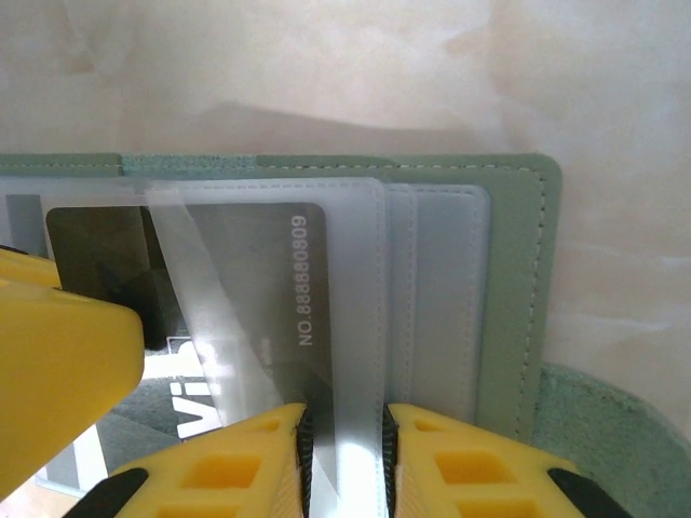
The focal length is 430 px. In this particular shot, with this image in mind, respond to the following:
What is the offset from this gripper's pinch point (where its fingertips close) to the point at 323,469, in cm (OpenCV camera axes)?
(-0.6, 1.4, 0.7)

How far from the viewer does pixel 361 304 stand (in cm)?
8.7

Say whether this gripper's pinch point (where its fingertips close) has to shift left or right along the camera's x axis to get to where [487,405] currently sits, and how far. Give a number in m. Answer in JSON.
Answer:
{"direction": "right", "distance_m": 0.029}

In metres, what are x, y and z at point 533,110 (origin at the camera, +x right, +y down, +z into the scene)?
(0.034, -0.027, 0.076)

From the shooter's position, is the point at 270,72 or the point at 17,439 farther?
the point at 270,72

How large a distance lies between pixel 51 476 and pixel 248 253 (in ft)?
0.325

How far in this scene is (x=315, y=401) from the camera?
0.095m

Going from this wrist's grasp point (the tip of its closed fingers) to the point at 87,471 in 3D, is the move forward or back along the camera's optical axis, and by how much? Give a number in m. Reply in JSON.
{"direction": "forward", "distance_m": 0.025}

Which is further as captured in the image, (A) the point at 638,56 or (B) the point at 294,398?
(B) the point at 294,398

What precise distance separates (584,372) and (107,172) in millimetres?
116

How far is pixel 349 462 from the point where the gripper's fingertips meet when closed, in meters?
0.012

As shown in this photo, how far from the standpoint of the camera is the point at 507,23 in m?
0.074

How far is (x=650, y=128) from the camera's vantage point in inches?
2.78

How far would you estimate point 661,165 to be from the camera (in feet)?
0.234

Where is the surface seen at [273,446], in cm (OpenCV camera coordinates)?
(-1.2, 3.1, 7.1)

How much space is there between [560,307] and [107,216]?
0.099 m

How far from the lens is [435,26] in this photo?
78mm

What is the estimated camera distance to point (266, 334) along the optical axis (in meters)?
0.094

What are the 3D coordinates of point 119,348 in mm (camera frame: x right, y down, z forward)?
(-43, 16, 80)

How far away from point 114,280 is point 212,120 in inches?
1.71

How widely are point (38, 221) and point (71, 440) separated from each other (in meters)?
0.061

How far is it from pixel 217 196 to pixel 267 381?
4.3 cm

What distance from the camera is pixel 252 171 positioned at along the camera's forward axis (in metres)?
0.096

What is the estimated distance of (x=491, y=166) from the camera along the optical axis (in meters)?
0.080
